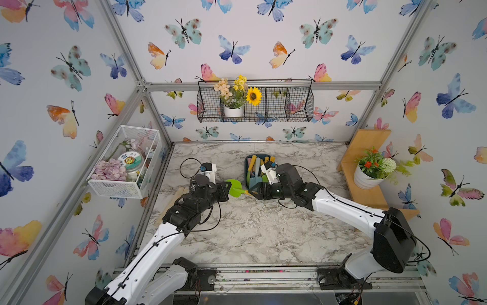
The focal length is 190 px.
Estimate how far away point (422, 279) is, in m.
0.75
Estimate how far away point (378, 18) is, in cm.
76.2
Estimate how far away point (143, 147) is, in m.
0.80
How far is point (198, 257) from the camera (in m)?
0.81
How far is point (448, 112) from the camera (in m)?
0.64
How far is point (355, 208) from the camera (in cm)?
50.1
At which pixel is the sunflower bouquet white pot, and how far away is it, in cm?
(234, 94), 88.0 cm
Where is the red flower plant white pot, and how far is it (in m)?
(370, 170), 0.832 m
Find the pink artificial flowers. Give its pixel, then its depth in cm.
(112, 169), 60.8 cm
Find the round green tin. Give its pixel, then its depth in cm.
(132, 161), 66.7 cm
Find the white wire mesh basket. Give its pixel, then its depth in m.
(127, 166), 0.652 m
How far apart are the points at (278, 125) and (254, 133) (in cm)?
15.6
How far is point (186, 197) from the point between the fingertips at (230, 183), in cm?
22.8
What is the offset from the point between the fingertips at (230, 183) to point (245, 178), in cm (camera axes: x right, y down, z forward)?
5.6, -0.3, 23.0
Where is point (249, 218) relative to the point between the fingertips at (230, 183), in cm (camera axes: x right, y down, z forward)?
7.6, 18.5, 15.3
